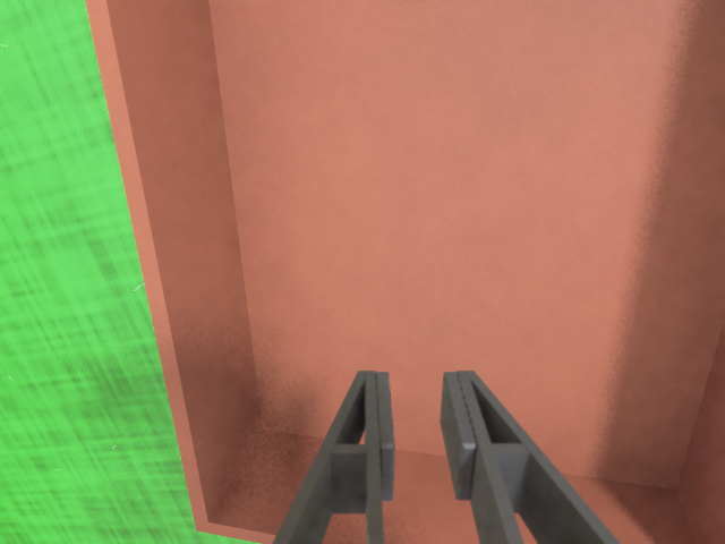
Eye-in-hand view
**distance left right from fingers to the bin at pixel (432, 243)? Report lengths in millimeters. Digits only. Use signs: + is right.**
15

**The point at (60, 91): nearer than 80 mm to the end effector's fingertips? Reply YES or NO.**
NO.

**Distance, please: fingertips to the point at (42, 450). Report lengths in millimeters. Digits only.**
270

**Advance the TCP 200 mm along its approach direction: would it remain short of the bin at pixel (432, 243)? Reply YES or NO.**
NO.

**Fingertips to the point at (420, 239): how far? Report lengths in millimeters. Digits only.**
97

